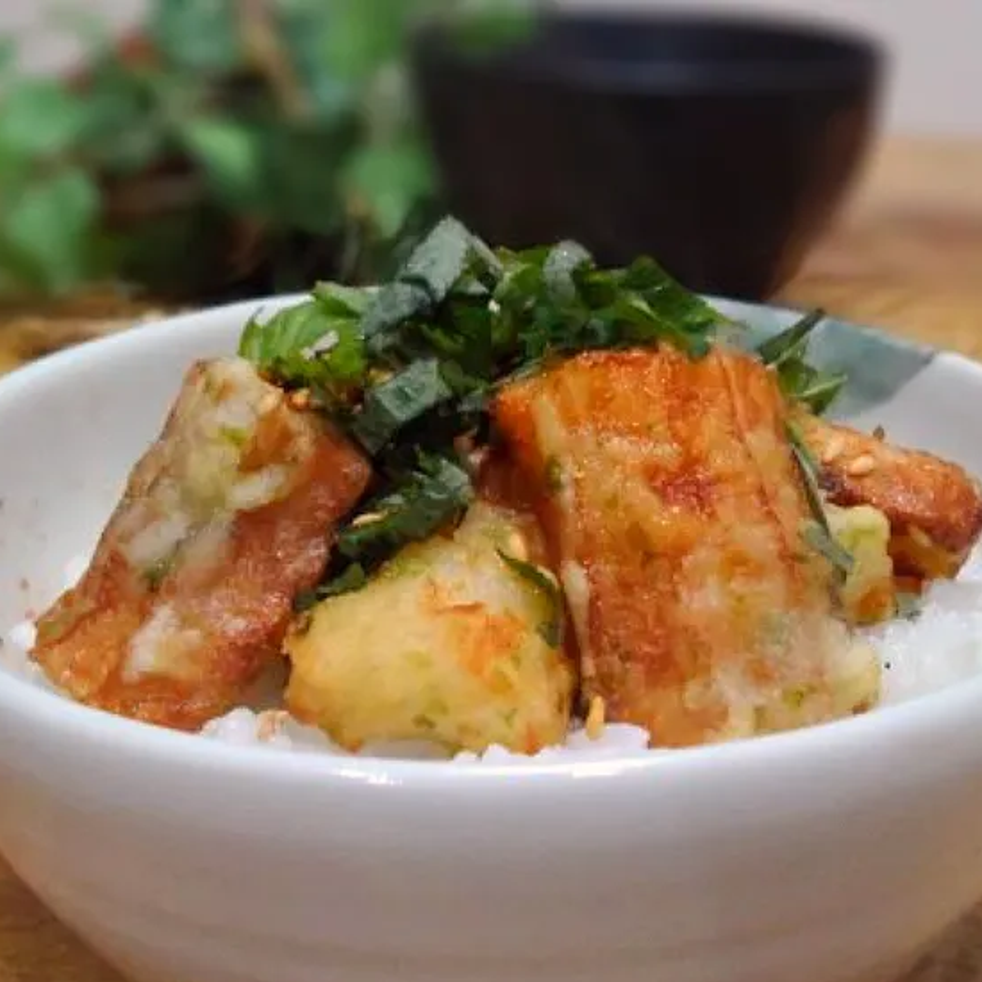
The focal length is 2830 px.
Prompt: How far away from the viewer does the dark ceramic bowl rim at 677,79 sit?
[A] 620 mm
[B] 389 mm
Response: A

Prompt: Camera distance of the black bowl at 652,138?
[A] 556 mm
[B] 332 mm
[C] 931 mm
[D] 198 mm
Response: A

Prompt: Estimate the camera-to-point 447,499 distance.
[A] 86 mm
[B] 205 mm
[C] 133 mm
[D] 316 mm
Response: D

